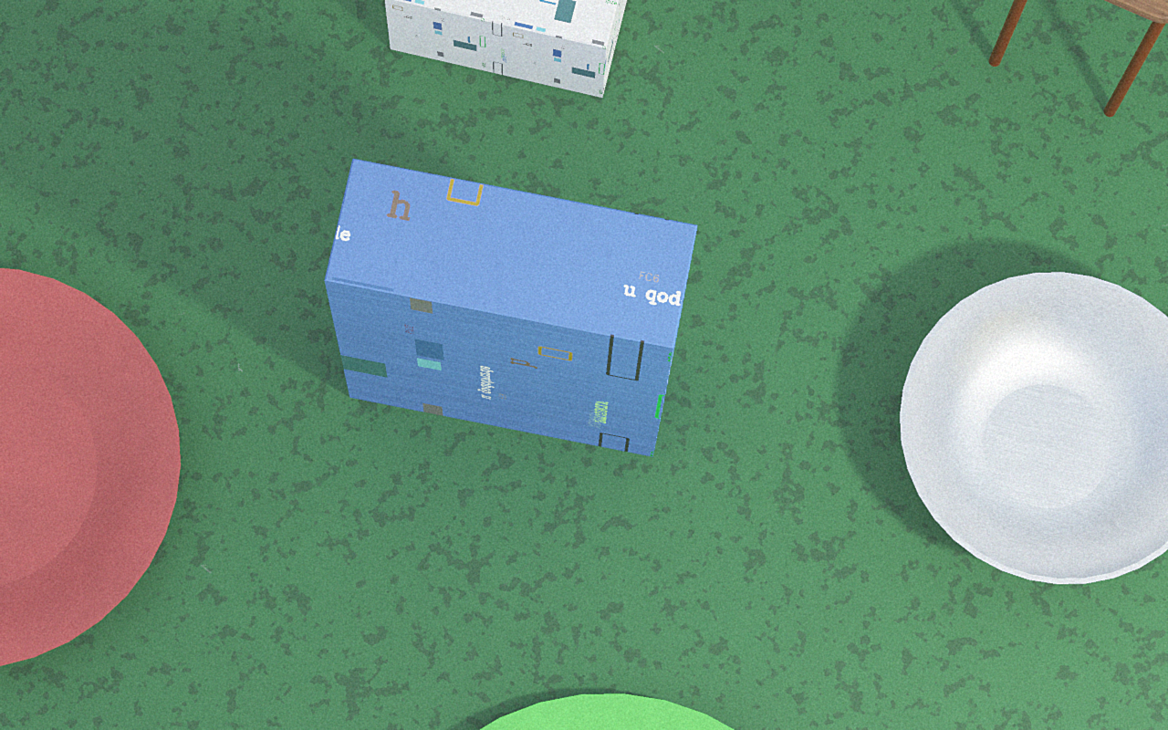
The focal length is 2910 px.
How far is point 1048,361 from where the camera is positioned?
64.08 inches

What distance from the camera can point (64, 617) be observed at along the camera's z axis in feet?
5.133

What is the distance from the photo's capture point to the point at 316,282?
5.371ft

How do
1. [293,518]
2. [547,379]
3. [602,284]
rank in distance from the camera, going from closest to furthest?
[602,284]
[547,379]
[293,518]

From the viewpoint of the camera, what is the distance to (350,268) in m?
1.408

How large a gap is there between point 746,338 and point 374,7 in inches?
11.40

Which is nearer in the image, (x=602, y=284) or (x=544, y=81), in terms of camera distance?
(x=602, y=284)

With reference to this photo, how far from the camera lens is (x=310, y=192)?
1.651m

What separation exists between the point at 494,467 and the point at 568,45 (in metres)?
0.237

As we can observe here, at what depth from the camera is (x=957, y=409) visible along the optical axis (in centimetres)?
161.6

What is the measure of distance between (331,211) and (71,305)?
15.5 centimetres

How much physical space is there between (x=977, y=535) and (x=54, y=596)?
501 mm

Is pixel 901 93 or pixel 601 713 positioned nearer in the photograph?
pixel 601 713

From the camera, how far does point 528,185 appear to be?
165.5 centimetres

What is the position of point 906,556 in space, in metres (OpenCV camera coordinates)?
(0.177, 0.105, 1.602)

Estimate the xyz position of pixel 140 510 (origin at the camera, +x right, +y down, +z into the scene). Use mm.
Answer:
(-241, 79, 1583)

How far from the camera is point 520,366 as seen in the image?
58.53 inches
